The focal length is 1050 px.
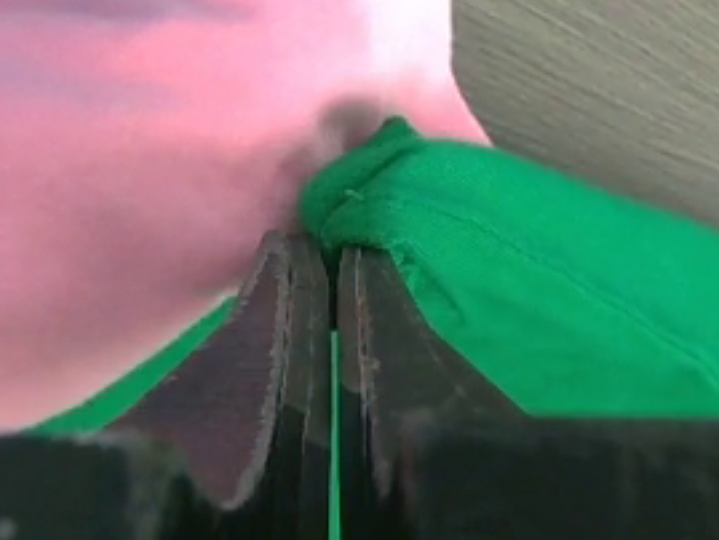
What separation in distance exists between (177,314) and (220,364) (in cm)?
6.0

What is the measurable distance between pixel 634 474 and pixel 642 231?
8.98 inches

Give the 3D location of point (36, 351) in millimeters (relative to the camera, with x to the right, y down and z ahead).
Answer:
(-44, 11, 146)

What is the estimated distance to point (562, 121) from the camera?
1.107ft

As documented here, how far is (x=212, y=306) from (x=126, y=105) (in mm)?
32

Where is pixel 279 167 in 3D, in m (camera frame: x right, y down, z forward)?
(-0.012, -0.015, 0.156)

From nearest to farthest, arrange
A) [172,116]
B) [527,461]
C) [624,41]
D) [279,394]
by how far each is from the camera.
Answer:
[527,461] < [279,394] < [172,116] < [624,41]

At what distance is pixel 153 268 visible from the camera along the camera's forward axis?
0.496 feet

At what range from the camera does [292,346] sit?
10.2 cm

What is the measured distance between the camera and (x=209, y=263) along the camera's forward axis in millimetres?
155

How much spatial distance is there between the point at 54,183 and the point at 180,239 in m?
0.02

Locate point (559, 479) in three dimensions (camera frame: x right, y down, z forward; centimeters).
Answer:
(0.6, 0.7, 3.5)

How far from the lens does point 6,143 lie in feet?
0.46

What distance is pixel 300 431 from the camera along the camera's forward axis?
0.09 metres

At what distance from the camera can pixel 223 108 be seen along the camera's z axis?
151 millimetres

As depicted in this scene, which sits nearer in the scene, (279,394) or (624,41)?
(279,394)

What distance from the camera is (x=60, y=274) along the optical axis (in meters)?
0.14

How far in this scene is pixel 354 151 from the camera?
0.16 metres

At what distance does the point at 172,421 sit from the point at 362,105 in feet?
0.30

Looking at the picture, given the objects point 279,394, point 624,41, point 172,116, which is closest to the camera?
point 279,394

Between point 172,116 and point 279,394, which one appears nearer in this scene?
point 279,394

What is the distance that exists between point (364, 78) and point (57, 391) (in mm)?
65
